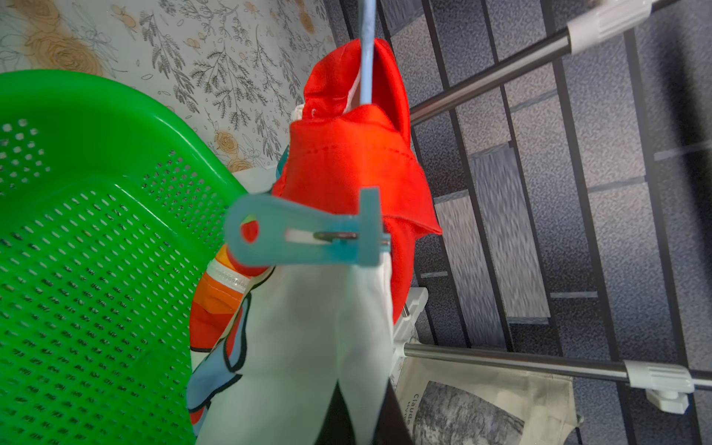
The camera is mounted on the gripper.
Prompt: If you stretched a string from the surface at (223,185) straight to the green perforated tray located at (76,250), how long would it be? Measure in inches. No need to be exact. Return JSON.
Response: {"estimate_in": 5}

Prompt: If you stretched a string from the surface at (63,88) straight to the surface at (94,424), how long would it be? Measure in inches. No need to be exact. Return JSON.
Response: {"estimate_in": 9}

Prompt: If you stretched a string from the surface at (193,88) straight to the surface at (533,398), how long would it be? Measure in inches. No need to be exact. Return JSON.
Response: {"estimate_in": 26}

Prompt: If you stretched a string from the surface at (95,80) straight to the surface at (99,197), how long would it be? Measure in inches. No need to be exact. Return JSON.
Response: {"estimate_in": 4}

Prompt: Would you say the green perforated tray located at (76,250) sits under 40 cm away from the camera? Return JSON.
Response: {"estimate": true}

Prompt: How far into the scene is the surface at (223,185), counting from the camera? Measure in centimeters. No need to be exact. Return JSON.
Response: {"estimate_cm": 22}

